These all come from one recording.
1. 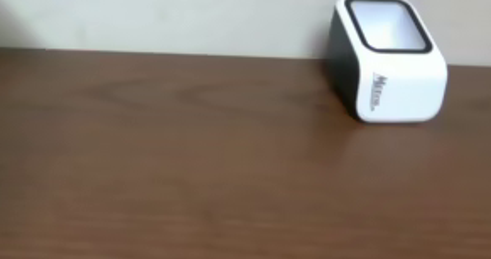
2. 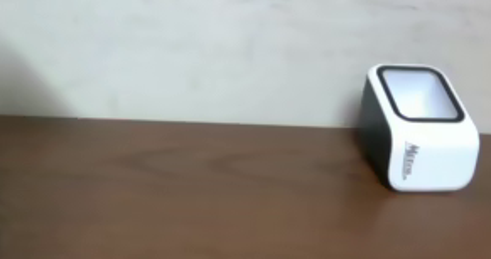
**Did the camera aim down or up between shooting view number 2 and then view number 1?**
Down.

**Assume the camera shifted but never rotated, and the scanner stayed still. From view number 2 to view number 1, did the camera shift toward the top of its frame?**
No.

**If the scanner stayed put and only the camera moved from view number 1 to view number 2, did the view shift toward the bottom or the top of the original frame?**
The top.

